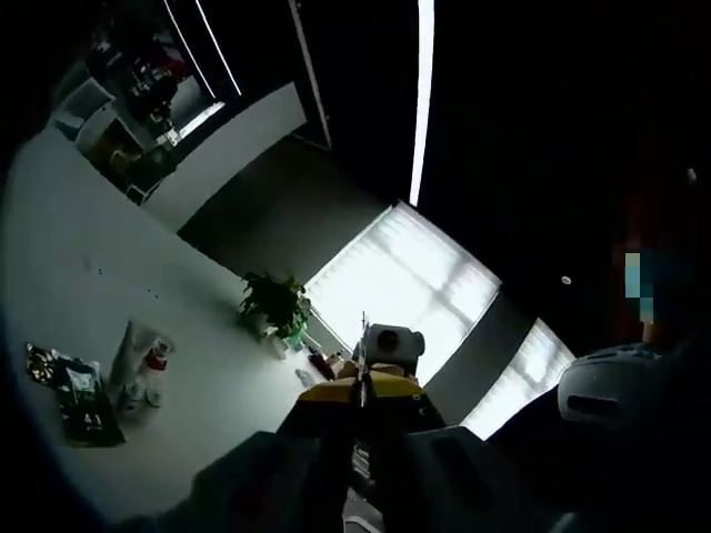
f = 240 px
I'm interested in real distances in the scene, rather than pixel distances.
(1) Could you work out the distance between pixel (468, 261) and pixel (229, 224)? Round it. Tell me briefly.
Solution: About 3.3m, straight-line.
(2) Could you work out the distance between pixel (377, 253) and pixel (479, 339)? Round it. Tell me briefly.
Solution: About 1.6m, straight-line.
(3) Could you work out the distance between pixel (488, 315) and pixel (270, 208)? Round it. Tell me briefly.
Solution: About 3.2m, straight-line.
(4) I want to know how far pixel (488, 315) is from the camera. Round it. Tell me briefly.
Solution: Depth: 2.3m.
(5) How far is pixel (502, 298) from me, looking through this camera? Round it. Tell me briefly.
Solution: I'd estimate 2.4m.
